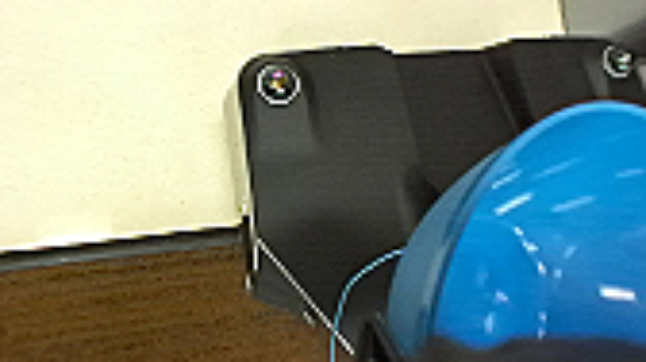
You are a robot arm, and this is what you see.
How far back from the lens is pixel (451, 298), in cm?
around 16.5 centimeters
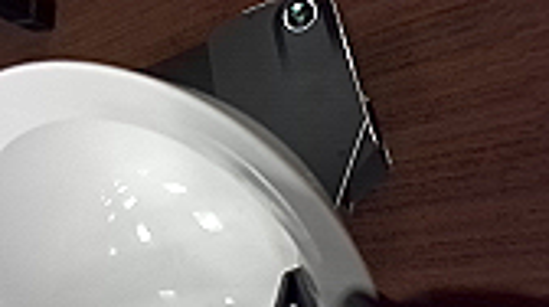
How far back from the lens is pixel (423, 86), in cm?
around 52.1 centimeters
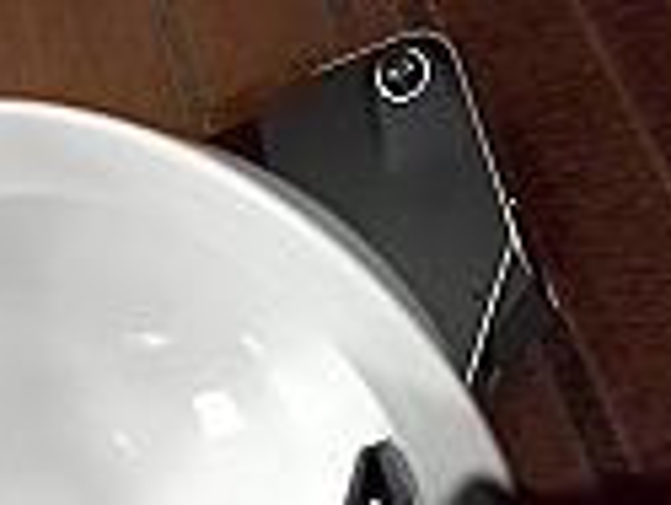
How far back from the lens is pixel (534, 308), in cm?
around 45.1 centimeters
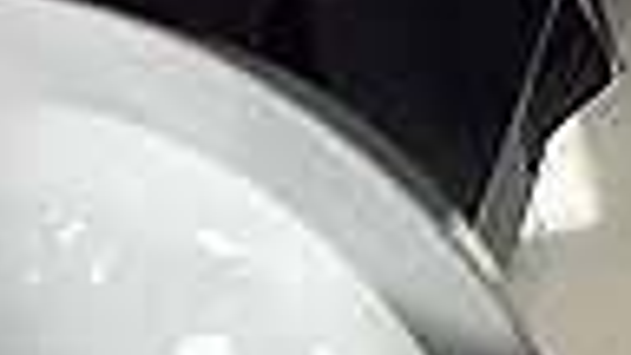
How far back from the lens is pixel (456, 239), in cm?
around 11.0 centimeters
